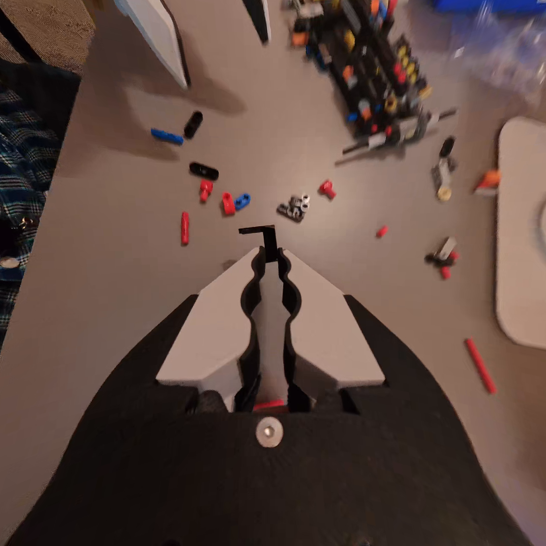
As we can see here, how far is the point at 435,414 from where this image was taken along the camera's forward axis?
0.057 m

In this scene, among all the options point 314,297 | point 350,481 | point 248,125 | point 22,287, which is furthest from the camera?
point 248,125

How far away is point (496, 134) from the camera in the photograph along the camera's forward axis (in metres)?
0.239

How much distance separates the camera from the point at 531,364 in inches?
8.22

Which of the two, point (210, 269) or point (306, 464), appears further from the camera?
point (210, 269)

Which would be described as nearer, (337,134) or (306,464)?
(306,464)

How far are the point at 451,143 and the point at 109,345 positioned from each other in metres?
0.339

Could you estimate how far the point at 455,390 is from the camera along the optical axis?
7.65 inches

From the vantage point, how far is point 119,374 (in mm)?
64

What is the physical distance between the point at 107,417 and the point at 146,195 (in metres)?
0.165

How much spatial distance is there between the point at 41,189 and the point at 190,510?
0.306 metres

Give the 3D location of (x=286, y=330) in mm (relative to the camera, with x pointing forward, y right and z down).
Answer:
(79, 4, 19)

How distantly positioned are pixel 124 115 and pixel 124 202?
0.239ft

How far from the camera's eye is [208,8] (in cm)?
20.7

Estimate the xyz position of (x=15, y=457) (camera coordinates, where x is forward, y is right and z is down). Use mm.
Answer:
(142, -159, 114)

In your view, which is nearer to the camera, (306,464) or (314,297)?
(306,464)

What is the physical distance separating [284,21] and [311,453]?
323 mm

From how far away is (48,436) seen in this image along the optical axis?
0.146m

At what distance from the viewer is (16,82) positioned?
248mm

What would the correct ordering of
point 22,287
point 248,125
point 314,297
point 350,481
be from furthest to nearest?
point 248,125 > point 22,287 > point 314,297 > point 350,481

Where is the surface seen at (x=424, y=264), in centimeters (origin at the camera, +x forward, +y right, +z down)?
(20.7, 13.5, -0.8)

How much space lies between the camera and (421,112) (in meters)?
0.193

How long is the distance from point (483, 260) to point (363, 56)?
207mm
